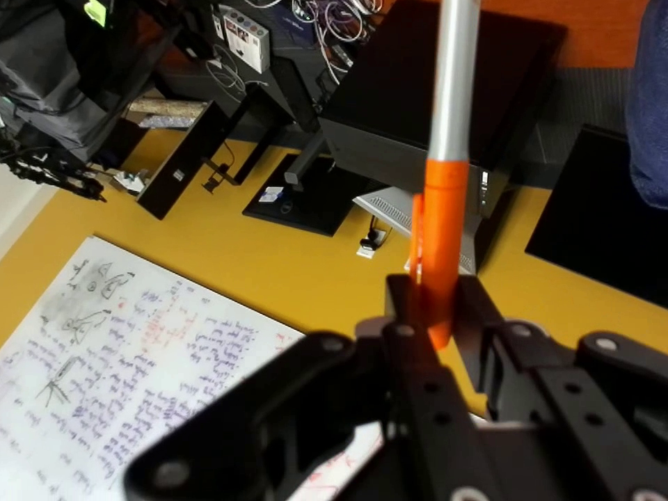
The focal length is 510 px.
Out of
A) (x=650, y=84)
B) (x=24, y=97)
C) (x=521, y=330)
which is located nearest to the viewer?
(x=521, y=330)

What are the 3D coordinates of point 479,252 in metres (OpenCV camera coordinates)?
(0.478, 0.006, 1.680)

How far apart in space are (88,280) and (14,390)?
687mm

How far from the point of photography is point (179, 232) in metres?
2.696

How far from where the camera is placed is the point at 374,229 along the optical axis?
2.022 metres

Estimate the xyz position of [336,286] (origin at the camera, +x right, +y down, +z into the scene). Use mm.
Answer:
(10, 139, 1983)

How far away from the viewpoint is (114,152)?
3396 mm

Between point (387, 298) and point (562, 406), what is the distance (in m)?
0.075

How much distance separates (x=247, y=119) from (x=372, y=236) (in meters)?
1.103

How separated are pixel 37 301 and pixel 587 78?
122.54 inches

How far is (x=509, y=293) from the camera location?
160.4 cm

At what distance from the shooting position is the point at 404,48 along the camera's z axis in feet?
4.290

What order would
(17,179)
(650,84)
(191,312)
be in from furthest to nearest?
(17,179), (191,312), (650,84)

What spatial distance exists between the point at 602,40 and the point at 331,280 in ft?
3.929

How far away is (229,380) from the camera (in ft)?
6.675

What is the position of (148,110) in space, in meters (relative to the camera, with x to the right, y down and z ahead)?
(-1.153, -0.873, 3.200)

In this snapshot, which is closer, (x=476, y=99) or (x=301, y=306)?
(x=476, y=99)

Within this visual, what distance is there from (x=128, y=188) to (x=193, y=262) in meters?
0.749

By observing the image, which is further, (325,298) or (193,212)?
(193,212)

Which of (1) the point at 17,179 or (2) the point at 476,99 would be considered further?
(1) the point at 17,179

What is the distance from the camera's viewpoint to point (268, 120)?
8.632 feet

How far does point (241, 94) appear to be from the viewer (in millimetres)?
2625

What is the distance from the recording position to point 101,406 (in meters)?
2.364
